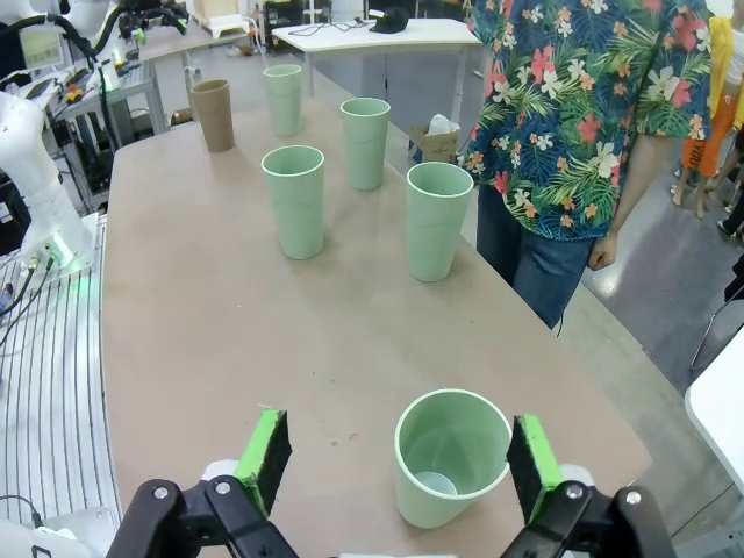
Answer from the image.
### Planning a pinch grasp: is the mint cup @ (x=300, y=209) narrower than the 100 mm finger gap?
yep

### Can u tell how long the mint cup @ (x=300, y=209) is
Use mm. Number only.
176

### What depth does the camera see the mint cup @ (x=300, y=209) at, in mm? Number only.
580

